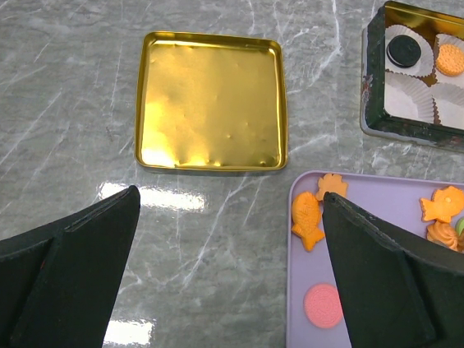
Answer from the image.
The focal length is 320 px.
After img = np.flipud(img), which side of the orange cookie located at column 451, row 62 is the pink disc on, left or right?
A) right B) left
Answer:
B
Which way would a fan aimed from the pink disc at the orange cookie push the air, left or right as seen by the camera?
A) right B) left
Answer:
A
